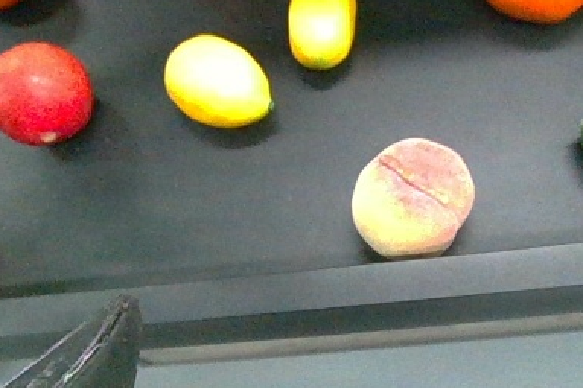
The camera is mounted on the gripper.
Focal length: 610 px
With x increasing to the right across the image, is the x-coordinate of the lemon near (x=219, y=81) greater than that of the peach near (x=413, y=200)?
no
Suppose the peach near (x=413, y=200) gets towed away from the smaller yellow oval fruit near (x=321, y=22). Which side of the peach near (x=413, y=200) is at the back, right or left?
left
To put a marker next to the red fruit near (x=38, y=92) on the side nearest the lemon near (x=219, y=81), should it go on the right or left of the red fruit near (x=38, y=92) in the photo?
right
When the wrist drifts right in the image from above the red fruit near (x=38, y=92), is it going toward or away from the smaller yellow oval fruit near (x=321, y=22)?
toward
